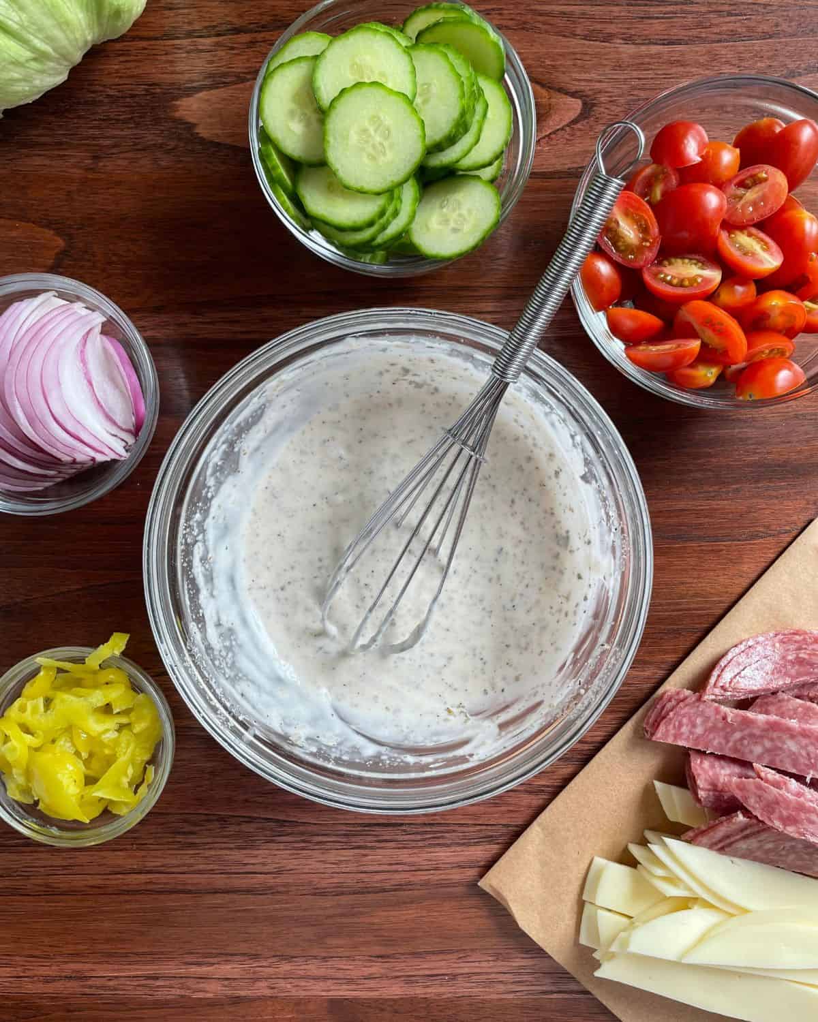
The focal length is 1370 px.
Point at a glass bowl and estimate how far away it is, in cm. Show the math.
Position in the image: (221, 651)
Endpoints: (147, 516), (638, 631)
Size in pixels = sqrt((638 - 147)^2 + (631 - 516)^2) = 504 px
Physical size ≈ 20.3 cm
Depth = focal length * physical size / size in pixels = 1370 * 20.3 / 504 = 55.2 cm
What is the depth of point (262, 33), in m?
0.549
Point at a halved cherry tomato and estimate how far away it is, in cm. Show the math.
Position in the image: (631, 232)
Endpoints: (629, 192), (634, 268)
Size in pixels = sqrt((634 - 629)^2 + (268 - 192)^2) = 76 px
Physical size ≈ 2.9 cm
Depth = focal length * physical size / size in pixels = 1370 * 2.9 / 76 = 52.3 cm
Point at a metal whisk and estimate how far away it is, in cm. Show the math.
Position in the image: (472, 431)
Endpoints: (354, 648), (636, 129)
Size in pixels = sqrt((636 - 354)^2 + (648 - 129)^2) = 591 px
Physical size ≈ 23.1 cm
Depth = focal length * physical size / size in pixels = 1370 * 23.1 / 591 = 53.5 cm
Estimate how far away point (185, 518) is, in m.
0.555
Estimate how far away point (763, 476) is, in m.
0.564
